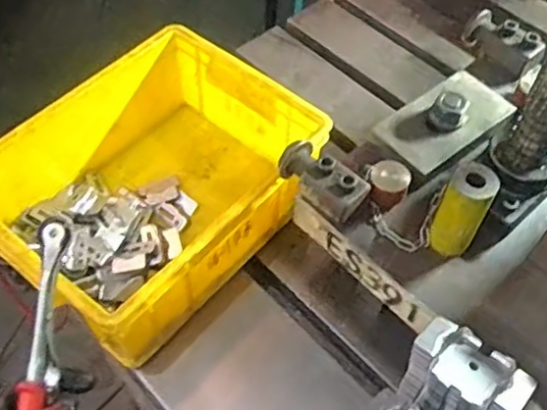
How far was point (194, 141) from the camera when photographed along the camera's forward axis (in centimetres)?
82.1

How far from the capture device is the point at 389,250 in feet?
1.946

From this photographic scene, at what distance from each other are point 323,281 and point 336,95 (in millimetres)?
315

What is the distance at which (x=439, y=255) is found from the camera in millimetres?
591

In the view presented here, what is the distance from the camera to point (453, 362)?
48.5cm

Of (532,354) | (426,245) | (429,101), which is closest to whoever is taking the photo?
(532,354)

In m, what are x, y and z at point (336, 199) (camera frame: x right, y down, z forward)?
(0.061, -0.005, 0.591)

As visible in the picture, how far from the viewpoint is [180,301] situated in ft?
2.118

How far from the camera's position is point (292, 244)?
746mm

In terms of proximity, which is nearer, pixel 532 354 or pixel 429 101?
pixel 532 354

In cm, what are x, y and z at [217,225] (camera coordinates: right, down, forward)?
(-5.6, 2.0, 60.5)

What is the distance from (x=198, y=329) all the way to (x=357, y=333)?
178 millimetres

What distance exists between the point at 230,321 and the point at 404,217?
0.749 feet

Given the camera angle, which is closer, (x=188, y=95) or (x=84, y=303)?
(x=84, y=303)

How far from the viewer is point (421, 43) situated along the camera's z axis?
3.240ft

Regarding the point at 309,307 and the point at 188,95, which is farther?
the point at 188,95

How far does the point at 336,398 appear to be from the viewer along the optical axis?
63.0 centimetres

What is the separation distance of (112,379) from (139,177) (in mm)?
1064

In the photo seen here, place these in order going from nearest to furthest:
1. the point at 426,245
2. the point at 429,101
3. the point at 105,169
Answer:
the point at 426,245
the point at 429,101
the point at 105,169

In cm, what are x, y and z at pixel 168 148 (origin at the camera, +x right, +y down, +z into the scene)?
(-14.1, -7.5, 81.8)

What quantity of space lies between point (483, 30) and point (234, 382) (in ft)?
1.690

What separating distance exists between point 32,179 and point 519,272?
548 millimetres

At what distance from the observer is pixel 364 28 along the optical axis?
99.6 centimetres
